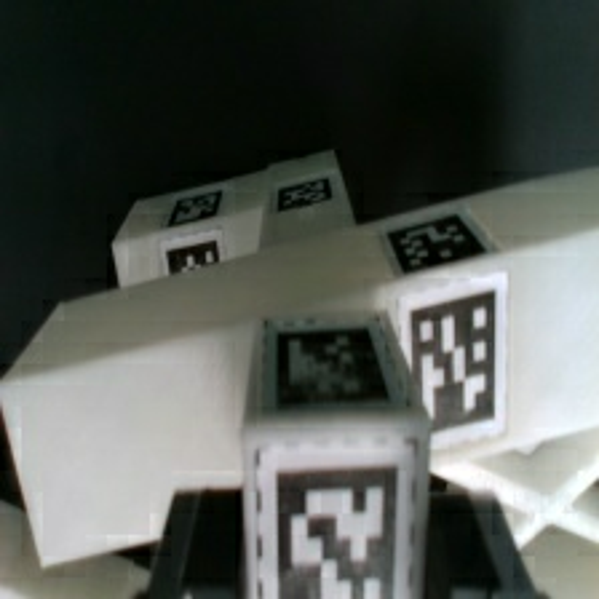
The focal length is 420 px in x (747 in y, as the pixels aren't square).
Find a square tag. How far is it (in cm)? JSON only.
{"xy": [450, 239], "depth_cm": 11.3}
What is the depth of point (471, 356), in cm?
10.6
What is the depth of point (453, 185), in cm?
19.7
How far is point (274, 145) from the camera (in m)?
0.189
